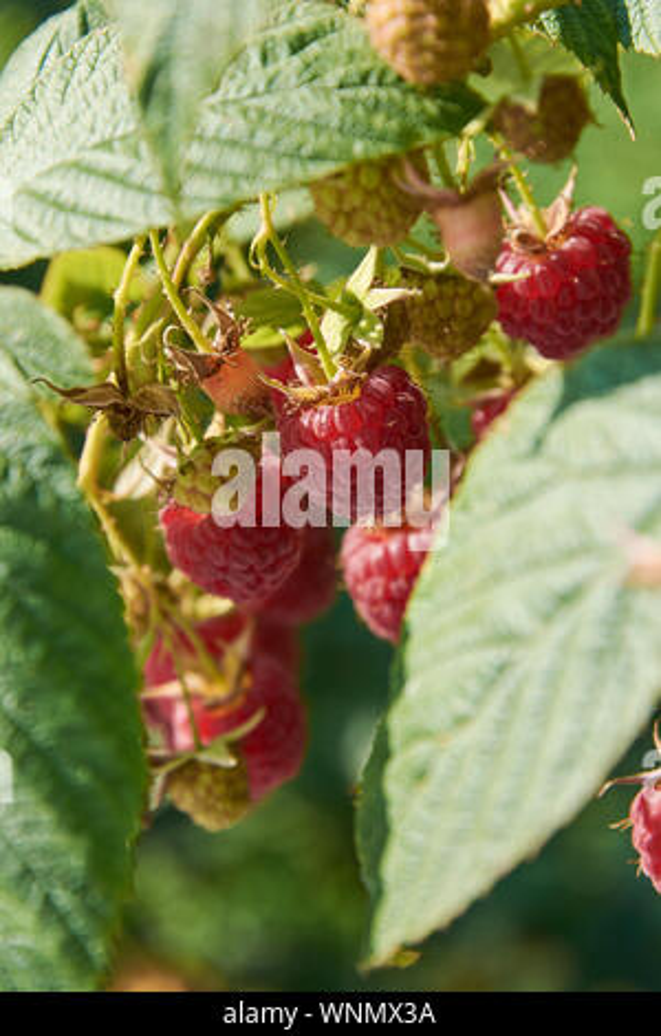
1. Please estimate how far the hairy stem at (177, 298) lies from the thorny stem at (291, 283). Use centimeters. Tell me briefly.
It comes to 1.6 centimeters.
